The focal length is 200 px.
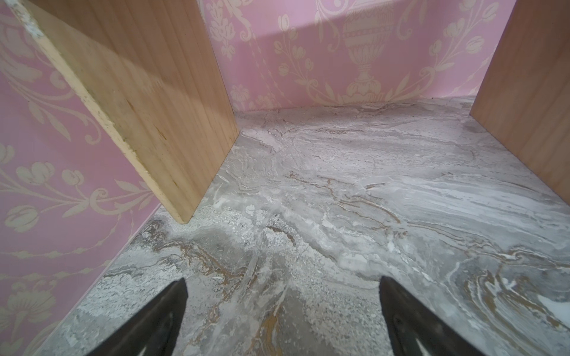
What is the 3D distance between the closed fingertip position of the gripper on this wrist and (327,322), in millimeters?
80

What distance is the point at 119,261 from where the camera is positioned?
0.719 feet

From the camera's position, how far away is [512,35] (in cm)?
21.5

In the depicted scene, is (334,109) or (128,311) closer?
(128,311)

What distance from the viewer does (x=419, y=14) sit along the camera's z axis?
0.314 meters

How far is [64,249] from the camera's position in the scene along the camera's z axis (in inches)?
9.12

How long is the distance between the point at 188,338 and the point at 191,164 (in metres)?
0.167

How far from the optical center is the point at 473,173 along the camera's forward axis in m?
0.217

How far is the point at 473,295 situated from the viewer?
142 mm

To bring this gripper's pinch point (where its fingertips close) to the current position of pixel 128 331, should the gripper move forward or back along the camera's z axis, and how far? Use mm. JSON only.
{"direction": "back", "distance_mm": 29}

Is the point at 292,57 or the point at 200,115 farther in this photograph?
the point at 292,57

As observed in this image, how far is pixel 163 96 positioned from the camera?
0.686 feet

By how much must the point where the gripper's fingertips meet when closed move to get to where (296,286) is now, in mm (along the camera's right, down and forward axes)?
(12, 37, 75)

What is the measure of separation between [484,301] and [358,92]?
35.8cm

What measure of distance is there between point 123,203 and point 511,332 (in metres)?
0.414

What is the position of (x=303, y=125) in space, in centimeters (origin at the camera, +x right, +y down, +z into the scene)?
(3.8, -8.3, 36.2)

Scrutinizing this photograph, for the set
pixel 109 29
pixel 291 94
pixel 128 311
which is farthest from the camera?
pixel 291 94

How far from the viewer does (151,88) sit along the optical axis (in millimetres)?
196

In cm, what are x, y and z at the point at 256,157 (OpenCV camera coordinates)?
(-4.1, -2.5, 31.6)

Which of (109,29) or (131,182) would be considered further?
(131,182)

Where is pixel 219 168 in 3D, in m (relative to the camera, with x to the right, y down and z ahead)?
(-0.098, -0.009, 0.313)

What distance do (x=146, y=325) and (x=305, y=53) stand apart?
0.426 m

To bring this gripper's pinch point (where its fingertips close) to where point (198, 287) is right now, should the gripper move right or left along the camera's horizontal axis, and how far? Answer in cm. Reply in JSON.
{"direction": "left", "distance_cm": 7.6}

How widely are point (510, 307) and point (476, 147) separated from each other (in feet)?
0.586

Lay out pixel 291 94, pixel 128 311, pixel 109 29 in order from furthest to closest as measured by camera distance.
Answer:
pixel 291 94, pixel 128 311, pixel 109 29

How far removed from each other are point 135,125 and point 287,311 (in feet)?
0.648

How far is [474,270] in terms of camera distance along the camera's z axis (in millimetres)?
153
